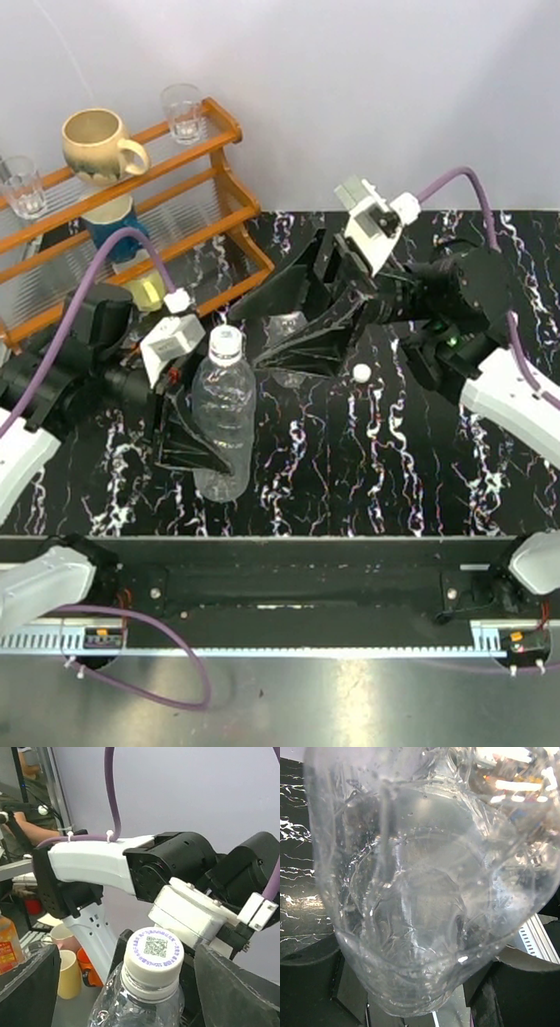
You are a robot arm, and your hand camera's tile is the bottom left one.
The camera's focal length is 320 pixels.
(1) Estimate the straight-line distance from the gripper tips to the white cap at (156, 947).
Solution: 19mm
